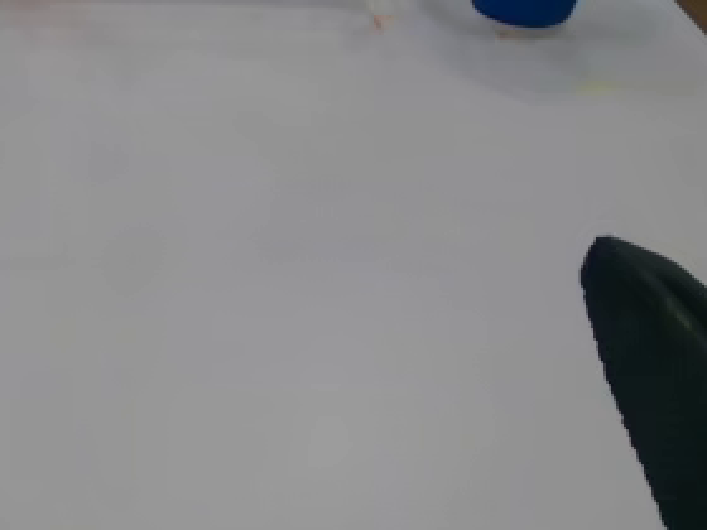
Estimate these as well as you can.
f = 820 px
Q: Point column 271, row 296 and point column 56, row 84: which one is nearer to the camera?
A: point column 271, row 296
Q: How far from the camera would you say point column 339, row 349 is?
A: 12.1 inches
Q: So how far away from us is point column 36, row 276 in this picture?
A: 12.2 inches
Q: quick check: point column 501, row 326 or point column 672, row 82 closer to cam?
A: point column 501, row 326
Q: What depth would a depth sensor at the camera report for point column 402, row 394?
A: 11.6 inches
